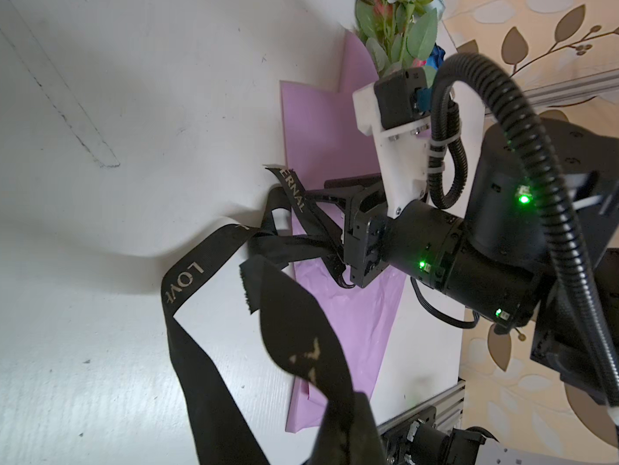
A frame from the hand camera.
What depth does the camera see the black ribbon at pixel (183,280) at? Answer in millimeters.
237

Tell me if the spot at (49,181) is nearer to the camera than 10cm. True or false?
false

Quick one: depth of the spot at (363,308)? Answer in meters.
0.385

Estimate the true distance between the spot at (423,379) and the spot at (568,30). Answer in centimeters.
72.8

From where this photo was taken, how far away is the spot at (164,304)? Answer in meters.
0.232

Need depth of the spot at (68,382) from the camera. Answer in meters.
0.205

